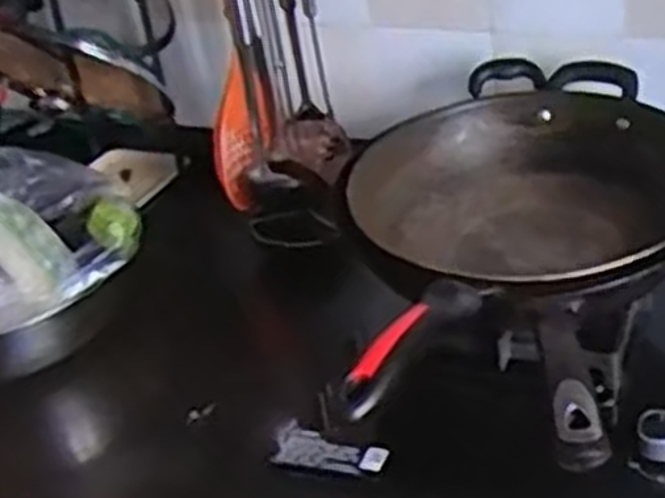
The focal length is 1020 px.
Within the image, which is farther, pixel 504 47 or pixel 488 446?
pixel 504 47

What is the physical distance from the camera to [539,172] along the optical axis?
107.3 centimetres

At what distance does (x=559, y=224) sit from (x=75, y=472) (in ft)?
1.87

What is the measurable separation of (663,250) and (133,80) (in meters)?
0.79

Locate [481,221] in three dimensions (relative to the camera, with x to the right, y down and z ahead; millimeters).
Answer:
(152, -28, 1035)

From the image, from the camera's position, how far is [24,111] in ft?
4.76

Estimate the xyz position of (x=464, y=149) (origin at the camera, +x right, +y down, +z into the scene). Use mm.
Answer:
(139, -105, 1068)

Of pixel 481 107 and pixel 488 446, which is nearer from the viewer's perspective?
pixel 488 446

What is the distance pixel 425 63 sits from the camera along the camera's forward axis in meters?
1.34

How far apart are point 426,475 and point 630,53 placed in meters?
0.53

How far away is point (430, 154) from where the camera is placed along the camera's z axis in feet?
3.45

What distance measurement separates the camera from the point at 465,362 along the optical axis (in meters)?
0.95

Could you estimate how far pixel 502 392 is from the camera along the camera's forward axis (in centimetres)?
92.7

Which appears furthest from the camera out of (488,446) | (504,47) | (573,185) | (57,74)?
(57,74)

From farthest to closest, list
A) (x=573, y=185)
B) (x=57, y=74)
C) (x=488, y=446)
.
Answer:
(x=57, y=74), (x=573, y=185), (x=488, y=446)

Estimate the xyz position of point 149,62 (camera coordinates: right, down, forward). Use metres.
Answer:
(-0.228, -0.237, 1.358)

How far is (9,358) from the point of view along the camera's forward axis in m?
1.04

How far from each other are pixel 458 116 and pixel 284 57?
22.9cm

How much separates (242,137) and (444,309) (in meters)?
0.53

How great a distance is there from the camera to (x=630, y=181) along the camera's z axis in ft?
3.37

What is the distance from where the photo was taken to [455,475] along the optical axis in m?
0.95

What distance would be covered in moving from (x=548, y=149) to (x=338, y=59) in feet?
1.05

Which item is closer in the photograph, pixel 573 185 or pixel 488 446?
pixel 488 446
